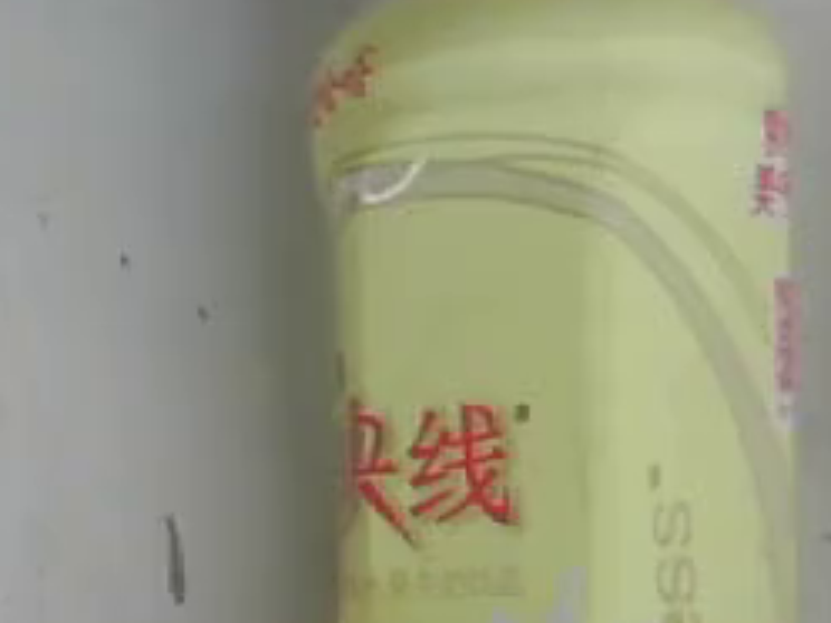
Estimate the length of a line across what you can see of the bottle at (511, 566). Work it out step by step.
Actual size ≈ 6.2 cm
Edges: (339, 572), (795, 558)
Apparent size = √((795 - 339)² + (572 - 558)²) = 456 px
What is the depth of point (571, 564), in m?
0.201
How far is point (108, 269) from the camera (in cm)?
26.8
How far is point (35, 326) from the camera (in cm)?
26.9
